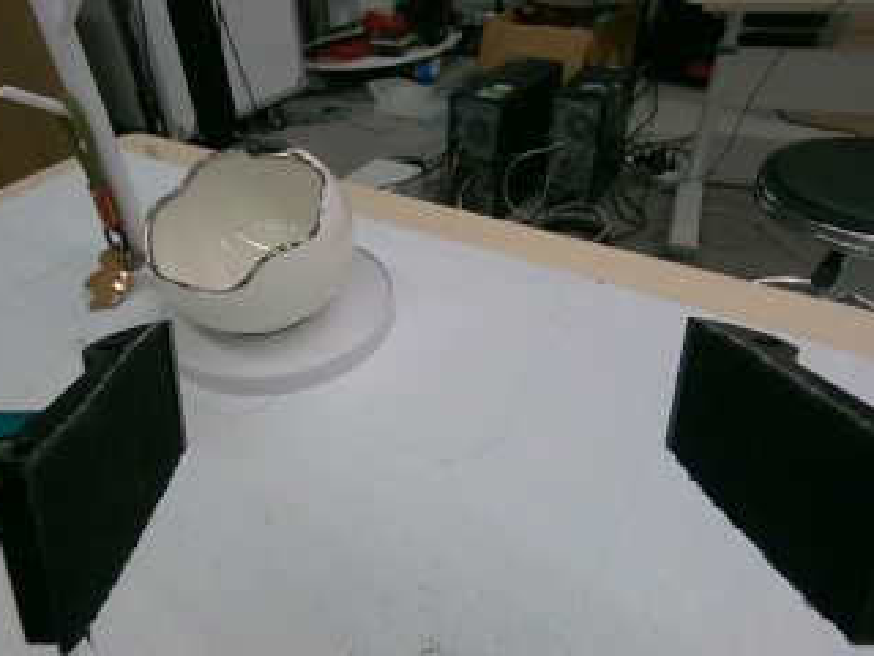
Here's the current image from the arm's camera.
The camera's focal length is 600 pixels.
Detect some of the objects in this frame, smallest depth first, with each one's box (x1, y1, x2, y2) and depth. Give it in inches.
- round white plate: [167, 249, 393, 396]; 15.4 in
- white ceramic bowl: [145, 142, 355, 333]; 16.8 in
- black computer tower: [549, 63, 636, 205]; 61.8 in
- black computer tower: [448, 57, 563, 216]; 62.1 in
- cardboard box: [478, 0, 645, 79]; 95.5 in

